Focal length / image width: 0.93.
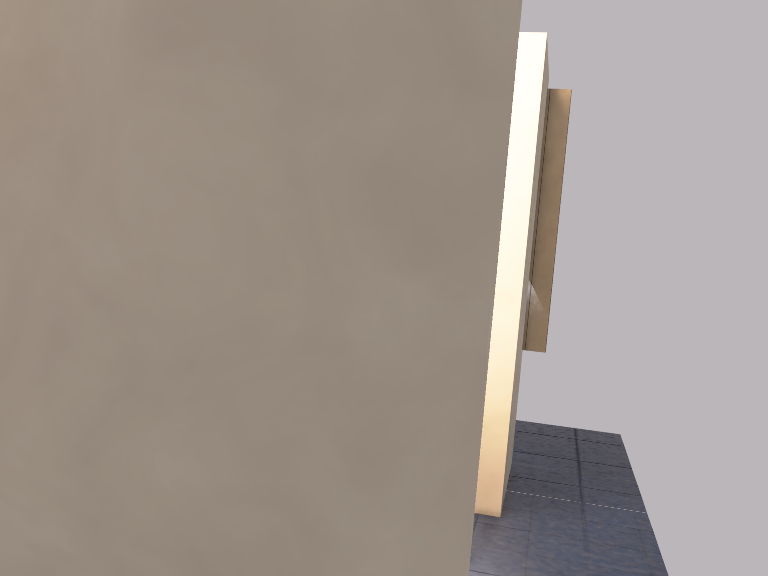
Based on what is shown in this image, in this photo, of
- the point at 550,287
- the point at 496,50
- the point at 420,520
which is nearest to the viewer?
the point at 496,50

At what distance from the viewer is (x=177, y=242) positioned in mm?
1376

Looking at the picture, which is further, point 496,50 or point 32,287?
point 32,287

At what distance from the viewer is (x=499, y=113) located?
1220 mm

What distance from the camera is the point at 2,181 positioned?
1461mm

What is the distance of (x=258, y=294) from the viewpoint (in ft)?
4.406

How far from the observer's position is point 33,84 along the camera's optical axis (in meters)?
1.431

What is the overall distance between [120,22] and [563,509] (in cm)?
352.5

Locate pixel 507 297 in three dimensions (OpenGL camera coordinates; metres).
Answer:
(0.650, -0.050, -3.759)

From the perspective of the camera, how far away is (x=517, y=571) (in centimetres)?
321.8

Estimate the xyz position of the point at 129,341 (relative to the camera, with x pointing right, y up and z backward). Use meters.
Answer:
(-0.504, -0.106, -1.413)

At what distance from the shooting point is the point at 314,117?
1.298 meters

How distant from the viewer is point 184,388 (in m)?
1.390

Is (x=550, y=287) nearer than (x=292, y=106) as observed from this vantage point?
No

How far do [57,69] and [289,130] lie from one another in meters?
0.507

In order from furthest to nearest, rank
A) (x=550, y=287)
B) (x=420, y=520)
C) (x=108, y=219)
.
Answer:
(x=550, y=287)
(x=108, y=219)
(x=420, y=520)

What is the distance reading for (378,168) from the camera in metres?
1.275

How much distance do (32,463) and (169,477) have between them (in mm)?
316

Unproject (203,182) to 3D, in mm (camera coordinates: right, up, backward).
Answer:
(-343, 201, -1356)

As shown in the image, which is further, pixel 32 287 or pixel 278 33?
pixel 32 287

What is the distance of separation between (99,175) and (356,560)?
35.16 inches

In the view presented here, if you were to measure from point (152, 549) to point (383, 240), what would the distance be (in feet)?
2.552

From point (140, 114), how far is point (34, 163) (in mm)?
257
